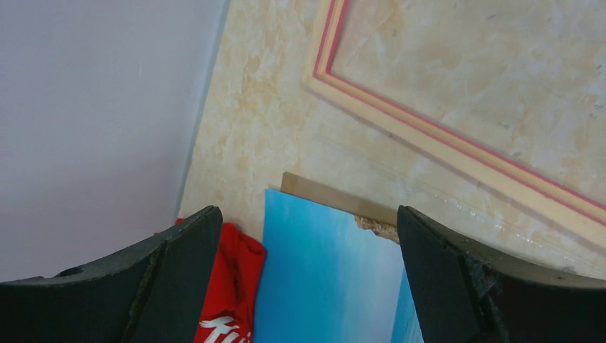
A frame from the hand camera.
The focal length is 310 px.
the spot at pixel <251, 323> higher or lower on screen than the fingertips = Lower.
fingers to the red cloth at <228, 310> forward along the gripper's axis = 4.0 cm.
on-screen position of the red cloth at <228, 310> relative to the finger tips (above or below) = Below.
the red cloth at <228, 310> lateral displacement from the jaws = Left by 10.6 cm.
